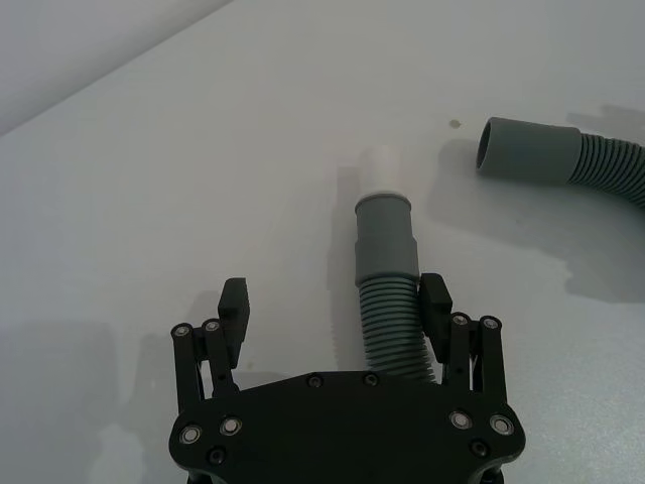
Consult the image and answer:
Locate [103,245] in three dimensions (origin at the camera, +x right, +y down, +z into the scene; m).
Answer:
(-0.081, 0.003, 0.144)

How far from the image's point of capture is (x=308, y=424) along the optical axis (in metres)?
0.082

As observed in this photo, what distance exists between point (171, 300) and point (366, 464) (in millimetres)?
89

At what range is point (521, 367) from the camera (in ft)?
0.446

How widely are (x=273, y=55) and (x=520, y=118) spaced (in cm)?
12.5

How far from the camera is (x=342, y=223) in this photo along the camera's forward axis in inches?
6.15

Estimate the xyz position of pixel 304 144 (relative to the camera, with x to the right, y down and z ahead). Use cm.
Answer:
(-0.8, -3.9, 17.2)

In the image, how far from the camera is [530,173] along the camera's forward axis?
0.528ft

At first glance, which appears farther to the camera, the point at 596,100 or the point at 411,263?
the point at 596,100

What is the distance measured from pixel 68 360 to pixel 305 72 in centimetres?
15.6

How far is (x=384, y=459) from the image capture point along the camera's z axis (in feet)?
0.251

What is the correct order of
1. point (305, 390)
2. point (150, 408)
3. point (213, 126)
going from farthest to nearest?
point (213, 126) → point (150, 408) → point (305, 390)

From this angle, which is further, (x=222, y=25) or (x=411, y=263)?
(x=222, y=25)

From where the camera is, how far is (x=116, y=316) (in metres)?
0.133

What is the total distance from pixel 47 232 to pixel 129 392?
68mm

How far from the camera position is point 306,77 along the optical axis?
19.2 centimetres

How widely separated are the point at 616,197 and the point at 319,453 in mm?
173

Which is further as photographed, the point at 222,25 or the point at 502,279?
the point at 222,25

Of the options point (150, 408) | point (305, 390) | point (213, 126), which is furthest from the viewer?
point (213, 126)

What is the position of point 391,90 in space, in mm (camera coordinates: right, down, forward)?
(33, -71, 192)

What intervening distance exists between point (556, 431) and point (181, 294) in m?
0.132

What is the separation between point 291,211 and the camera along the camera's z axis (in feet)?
0.515

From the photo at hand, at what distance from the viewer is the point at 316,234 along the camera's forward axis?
153mm
